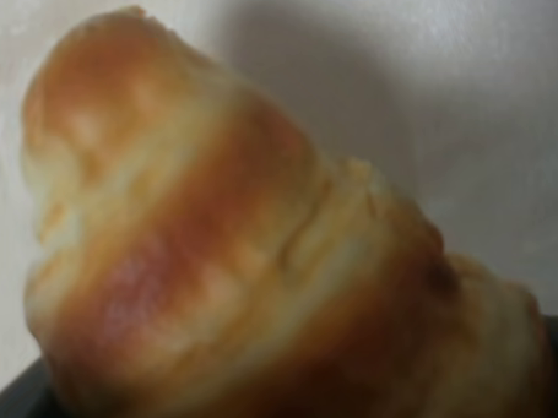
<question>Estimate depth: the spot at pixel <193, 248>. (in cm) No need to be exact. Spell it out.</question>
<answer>Nine centimetres.</answer>
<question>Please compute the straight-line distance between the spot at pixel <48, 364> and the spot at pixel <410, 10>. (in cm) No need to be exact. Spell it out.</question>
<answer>Ten centimetres.</answer>
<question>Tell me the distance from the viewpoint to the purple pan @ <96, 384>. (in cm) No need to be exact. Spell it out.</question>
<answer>Not in view.</answer>
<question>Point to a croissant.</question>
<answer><253, 293></answer>
